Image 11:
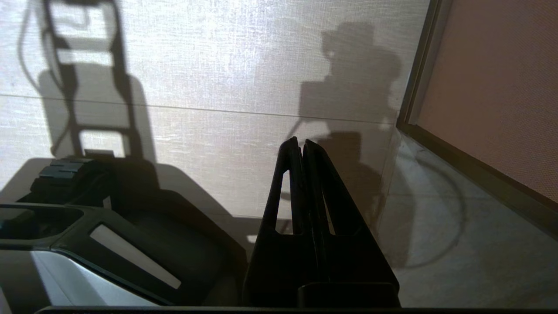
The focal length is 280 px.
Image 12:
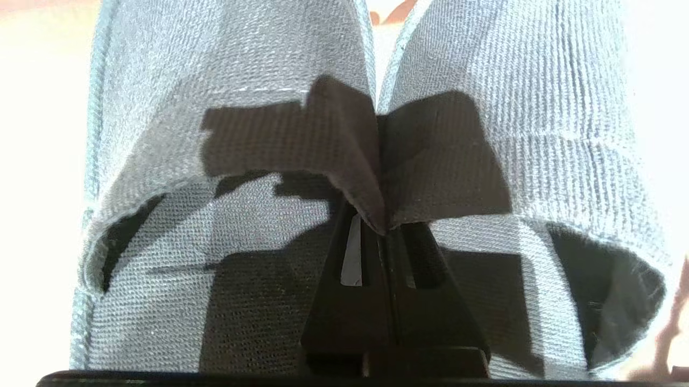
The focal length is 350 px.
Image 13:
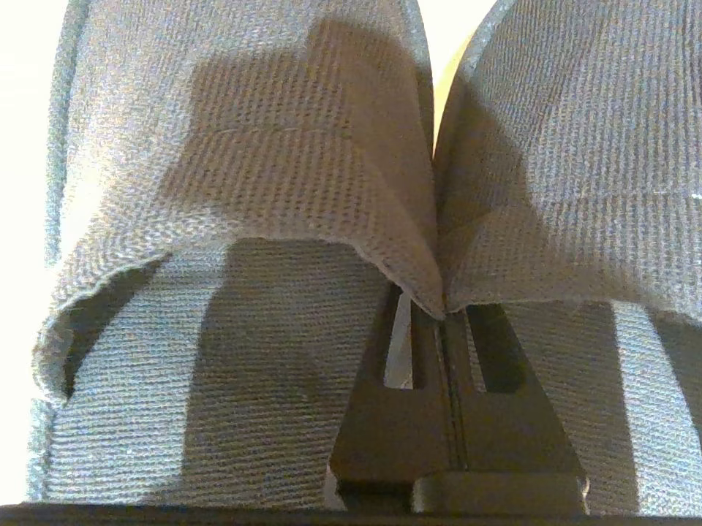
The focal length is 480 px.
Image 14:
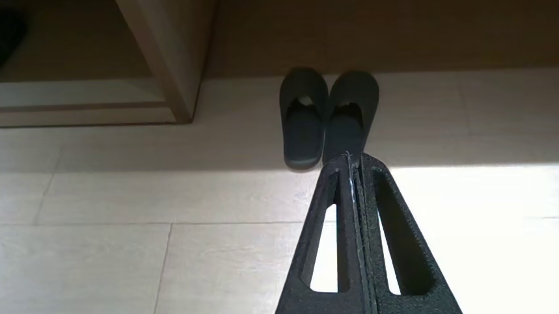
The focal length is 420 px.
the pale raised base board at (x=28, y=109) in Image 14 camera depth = 968 millimetres
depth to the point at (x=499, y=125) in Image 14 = 871 millimetres
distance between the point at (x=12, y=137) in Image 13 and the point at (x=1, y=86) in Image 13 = 30 millimetres
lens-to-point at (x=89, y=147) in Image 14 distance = 975 millimetres
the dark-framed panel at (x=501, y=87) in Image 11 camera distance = 271 millimetres
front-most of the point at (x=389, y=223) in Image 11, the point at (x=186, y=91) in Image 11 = the point at (x=186, y=91) in Image 11
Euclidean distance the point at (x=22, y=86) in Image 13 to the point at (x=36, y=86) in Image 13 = 10 millimetres
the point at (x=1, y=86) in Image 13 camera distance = 303 millimetres
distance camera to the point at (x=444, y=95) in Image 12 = 132 millimetres
